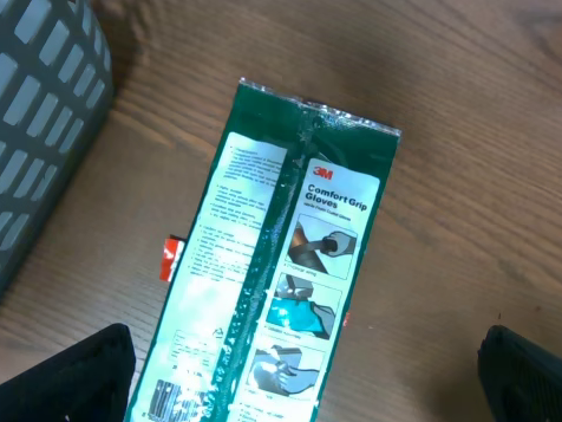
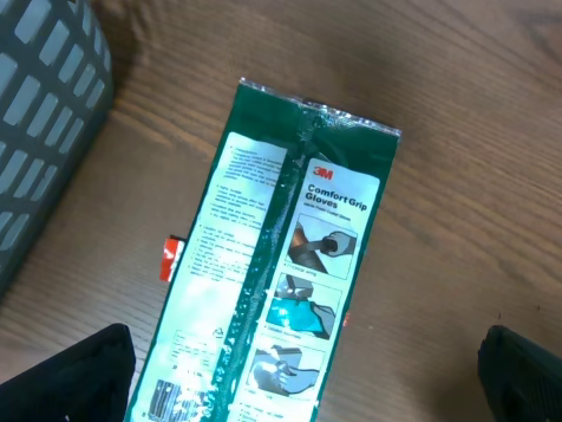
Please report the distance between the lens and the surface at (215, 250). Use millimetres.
298 millimeters
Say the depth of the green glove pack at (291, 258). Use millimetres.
296 millimeters
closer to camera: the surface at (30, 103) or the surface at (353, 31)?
The surface at (30, 103)
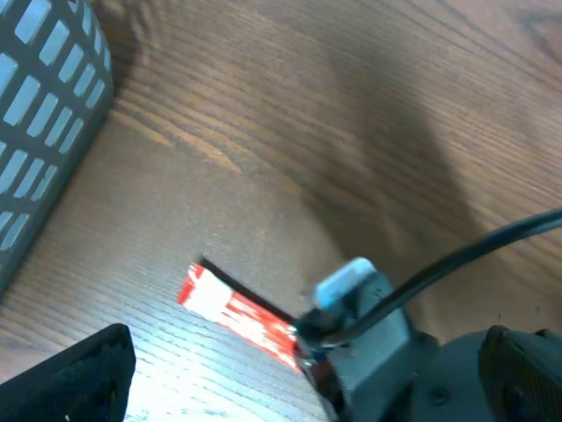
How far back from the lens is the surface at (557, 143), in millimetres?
351 millimeters
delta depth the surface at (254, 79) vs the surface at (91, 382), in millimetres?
261 millimeters
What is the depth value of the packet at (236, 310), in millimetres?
316 millimeters
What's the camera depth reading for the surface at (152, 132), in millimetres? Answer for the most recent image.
332 millimeters
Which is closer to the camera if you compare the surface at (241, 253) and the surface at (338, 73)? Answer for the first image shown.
The surface at (241, 253)
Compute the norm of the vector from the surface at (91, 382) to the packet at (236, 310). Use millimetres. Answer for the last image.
238 millimeters
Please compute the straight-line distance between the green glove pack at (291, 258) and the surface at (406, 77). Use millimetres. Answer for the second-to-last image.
200 millimeters
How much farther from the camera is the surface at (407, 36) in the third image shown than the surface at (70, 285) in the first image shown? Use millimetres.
49 millimeters
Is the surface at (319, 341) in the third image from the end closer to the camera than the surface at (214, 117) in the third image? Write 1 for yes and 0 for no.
1
